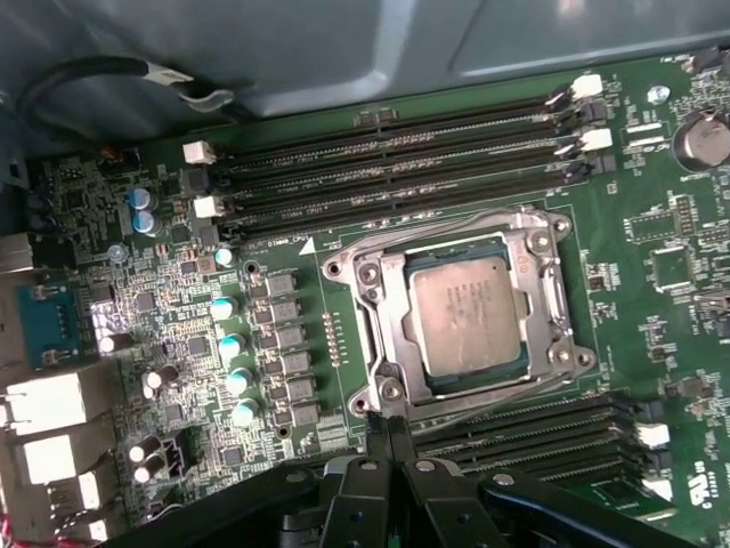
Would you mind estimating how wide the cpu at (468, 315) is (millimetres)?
41 mm

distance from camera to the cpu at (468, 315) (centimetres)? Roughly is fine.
18 cm

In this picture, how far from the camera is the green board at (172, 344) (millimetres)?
180 mm

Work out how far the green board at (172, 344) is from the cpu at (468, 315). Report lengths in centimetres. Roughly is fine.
12 cm

